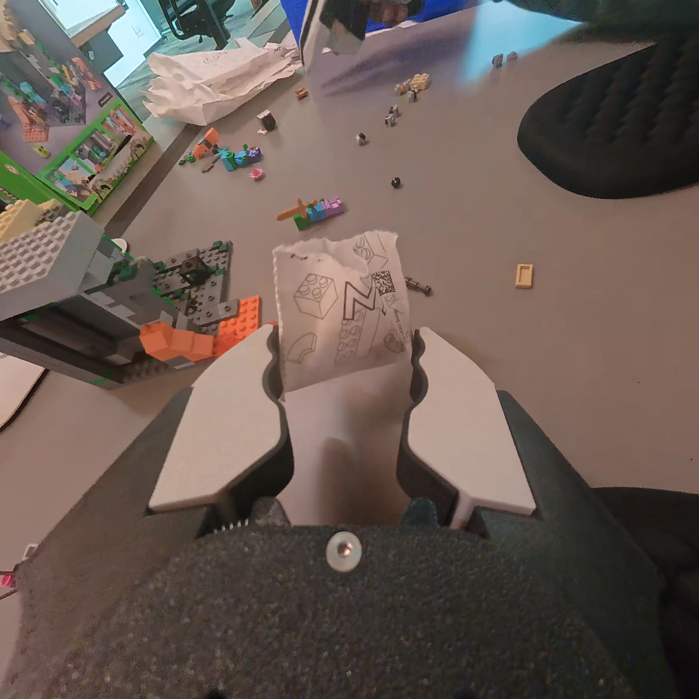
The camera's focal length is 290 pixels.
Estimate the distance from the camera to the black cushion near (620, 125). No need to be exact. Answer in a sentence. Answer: The range from the camera to the black cushion near (620, 125) is 186 mm.
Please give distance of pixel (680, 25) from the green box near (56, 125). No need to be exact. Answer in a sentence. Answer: Measured point to point, pixel (680, 25) and the green box near (56, 125) are 636 mm apart.
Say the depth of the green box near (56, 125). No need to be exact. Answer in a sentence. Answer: Seen from the camera, the green box near (56, 125) lies at a depth of 364 mm.
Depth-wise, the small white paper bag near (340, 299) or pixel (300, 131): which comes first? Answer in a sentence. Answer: Comparing the small white paper bag near (340, 299) with pixel (300, 131), the nearer to the camera is the small white paper bag near (340, 299).
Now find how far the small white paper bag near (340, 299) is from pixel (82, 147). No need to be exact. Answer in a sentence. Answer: The distance from pixel (82, 147) to the small white paper bag near (340, 299) is 509 mm.
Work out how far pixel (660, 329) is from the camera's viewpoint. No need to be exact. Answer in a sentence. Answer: The estimated depth of pixel (660, 329) from the camera is 142 mm.
